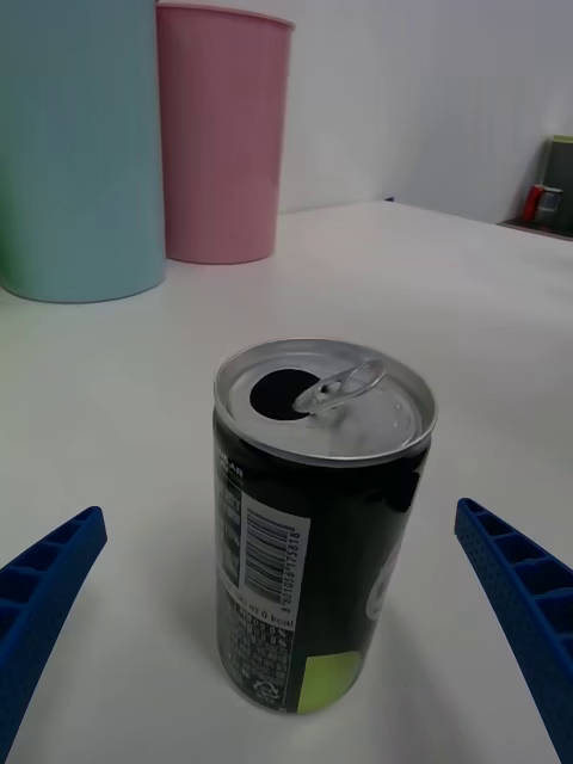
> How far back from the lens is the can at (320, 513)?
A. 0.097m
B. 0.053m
A
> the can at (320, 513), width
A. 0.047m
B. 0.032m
A
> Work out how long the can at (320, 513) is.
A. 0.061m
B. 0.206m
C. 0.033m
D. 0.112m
D
